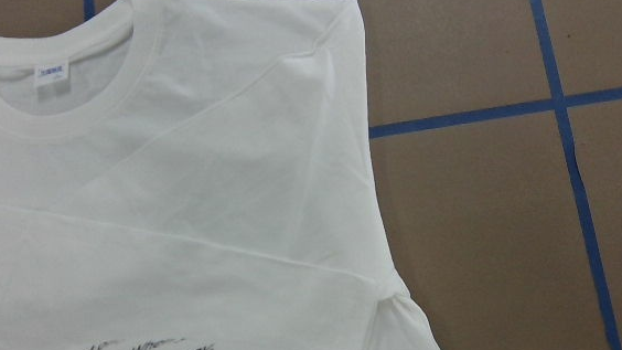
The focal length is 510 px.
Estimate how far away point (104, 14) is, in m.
0.464
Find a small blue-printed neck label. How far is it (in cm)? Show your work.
Location: (54, 72)
Endpoints: (34, 76), (67, 70)
Apparent size = √((67 − 34)² + (76 − 70)²) = 34 px
Real size ≈ 3.1 cm
Distance from the camera = focal length × real size ÷ apparent size = 510 × 3.1 ÷ 34 = 46.5 cm
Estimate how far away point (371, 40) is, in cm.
44.9
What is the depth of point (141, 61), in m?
0.454
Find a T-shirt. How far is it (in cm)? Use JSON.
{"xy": [199, 285], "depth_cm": 41.4}
